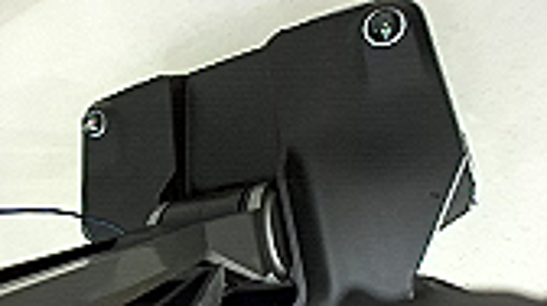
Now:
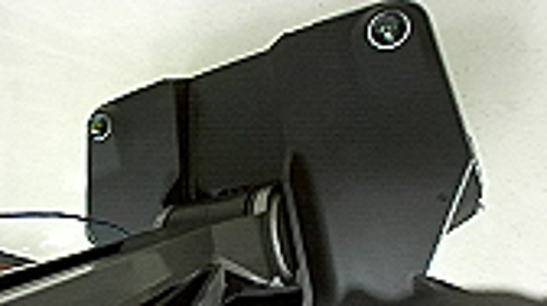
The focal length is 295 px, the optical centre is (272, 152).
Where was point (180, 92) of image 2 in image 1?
[176, 89]
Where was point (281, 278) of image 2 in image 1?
[275, 274]
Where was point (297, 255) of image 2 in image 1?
[291, 250]
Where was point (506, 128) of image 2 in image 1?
[500, 126]
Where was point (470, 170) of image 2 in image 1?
[464, 167]
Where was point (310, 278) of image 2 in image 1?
[304, 274]
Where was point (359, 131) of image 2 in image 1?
[354, 128]
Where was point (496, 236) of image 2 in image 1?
[490, 232]
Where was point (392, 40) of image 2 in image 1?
[388, 37]
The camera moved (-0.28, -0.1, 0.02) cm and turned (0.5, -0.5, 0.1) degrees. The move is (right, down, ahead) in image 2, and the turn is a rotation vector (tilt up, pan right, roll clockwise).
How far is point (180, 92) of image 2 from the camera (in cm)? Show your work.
Same point in image 1: (176, 89)
Lens distortion: small
With the camera's turn undone = (176, 89) rotated by (-0.5, 0.5, -0.1) degrees = (179, 92)
Disparity in x = 179 - 180 = -1 px, too small to triangulate
Depth ≈ 54.4 cm
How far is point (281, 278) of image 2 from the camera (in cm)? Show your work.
Same point in image 1: (275, 274)
Lens distortion: small
With the camera's turn undone = (275, 274) rotated by (-0.5, 0.5, -0.1) degrees = (278, 277)
Disparity in x = 278 - 281 = -3 px, too small to triangulate
Depth ≈ 34.5 cm
